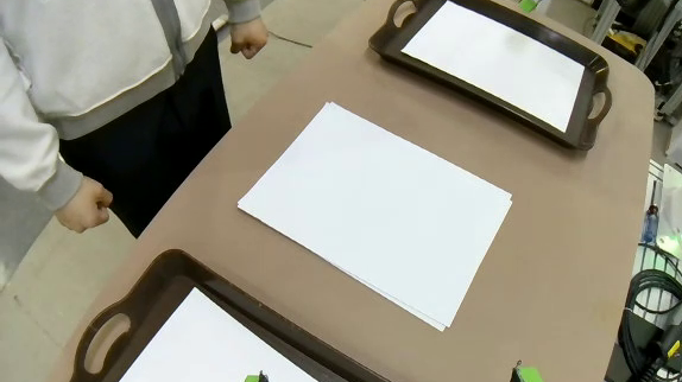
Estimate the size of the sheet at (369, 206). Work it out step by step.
True size: about 29.3 cm
Endpoints: (278, 160), (479, 263)
Apparent size = sqrt((479 - 278)^2 + (263 - 160)^2) = 226 px
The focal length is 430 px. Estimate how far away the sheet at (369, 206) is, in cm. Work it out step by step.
Depth = focal length * true size / apparent size = 430 * 29.3 / 226 = 55.7 cm
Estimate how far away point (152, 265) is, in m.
0.446
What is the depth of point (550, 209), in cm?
56.9
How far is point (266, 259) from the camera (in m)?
0.494
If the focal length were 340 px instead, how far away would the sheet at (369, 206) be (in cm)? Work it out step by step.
Depth = focal length * true size / apparent size = 340 * 29.3 / 226 = 44.1 cm
